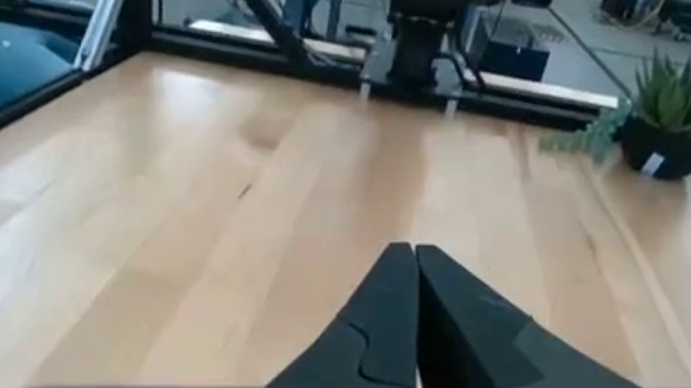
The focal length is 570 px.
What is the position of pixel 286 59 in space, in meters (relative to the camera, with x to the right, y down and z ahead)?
(-0.075, -0.173, 0.731)

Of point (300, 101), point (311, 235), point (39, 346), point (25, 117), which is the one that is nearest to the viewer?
point (39, 346)

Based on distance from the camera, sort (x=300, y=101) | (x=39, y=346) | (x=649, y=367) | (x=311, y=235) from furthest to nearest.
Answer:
(x=300, y=101)
(x=311, y=235)
(x=649, y=367)
(x=39, y=346)

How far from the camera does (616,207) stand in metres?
0.542

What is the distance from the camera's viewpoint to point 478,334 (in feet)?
0.231

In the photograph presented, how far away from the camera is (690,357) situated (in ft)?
1.199

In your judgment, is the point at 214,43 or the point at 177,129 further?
the point at 214,43

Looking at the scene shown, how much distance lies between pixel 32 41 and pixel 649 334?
1.105m

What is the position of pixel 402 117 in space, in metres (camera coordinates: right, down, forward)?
(0.067, -0.089, 0.667)

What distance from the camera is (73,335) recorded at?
0.309 meters

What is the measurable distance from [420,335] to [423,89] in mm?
641

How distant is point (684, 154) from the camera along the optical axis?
590 millimetres

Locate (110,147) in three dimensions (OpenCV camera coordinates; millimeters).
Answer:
(-204, -41, 497)

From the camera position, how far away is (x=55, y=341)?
303 mm

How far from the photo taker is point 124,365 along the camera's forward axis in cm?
29.6

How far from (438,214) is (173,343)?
24.6 centimetres

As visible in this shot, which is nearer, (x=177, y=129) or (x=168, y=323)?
(x=168, y=323)

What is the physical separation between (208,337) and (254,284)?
0.176 ft

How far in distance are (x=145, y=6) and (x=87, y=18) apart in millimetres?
102

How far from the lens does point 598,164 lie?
24.51 inches

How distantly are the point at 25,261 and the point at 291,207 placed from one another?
7.45 inches

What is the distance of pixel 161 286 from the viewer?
0.353m

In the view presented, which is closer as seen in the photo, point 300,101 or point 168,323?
point 168,323
